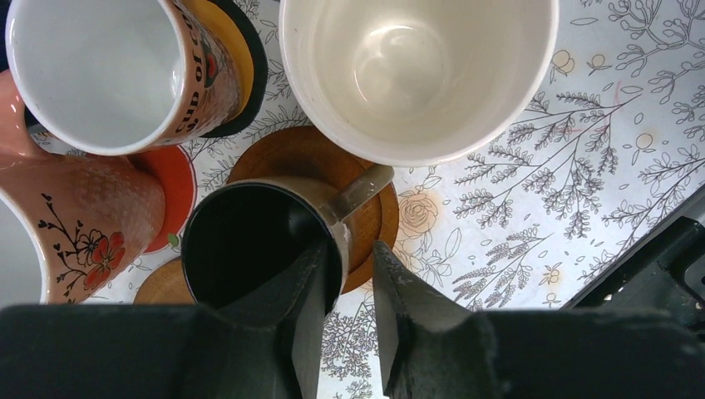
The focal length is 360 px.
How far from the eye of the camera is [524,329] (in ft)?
0.11

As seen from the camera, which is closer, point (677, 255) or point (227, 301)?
point (227, 301)

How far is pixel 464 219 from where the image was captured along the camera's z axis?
0.22 metres

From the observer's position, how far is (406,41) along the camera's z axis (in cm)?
20.3

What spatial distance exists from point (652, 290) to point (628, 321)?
255 millimetres

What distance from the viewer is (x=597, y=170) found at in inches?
8.34

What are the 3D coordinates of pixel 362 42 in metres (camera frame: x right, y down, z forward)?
(0.005, -0.091, 0.201)

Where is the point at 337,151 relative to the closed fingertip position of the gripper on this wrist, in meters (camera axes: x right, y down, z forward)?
(-0.007, -0.049, 0.060)

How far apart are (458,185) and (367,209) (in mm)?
58

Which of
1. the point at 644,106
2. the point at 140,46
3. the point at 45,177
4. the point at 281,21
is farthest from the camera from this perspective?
the point at 644,106

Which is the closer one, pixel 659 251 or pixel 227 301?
pixel 227 301

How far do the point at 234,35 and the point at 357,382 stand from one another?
9.56 inches

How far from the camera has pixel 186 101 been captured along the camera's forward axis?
133mm

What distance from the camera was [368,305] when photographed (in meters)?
0.24

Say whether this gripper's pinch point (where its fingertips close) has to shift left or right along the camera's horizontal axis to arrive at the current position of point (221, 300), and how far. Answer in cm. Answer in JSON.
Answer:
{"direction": "left", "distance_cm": 5.4}

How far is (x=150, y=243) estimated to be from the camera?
0.722 feet

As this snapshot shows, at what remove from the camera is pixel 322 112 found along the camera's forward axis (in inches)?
4.41

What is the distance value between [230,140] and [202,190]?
3.9 cm

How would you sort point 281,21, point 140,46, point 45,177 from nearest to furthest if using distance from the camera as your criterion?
point 281,21
point 45,177
point 140,46

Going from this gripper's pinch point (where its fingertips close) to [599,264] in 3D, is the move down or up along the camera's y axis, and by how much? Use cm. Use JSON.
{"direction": "down", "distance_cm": 2.0}

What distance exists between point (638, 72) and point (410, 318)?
219mm

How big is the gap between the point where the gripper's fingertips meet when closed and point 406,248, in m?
0.09

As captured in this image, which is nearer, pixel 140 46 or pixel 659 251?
pixel 140 46

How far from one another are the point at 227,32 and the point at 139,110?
0.232 ft

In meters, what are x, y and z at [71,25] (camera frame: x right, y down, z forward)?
(-0.110, -0.069, 0.137)

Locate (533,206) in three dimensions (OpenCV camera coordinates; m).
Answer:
(0.110, 0.002, 0.219)

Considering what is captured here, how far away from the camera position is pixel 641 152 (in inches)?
8.18
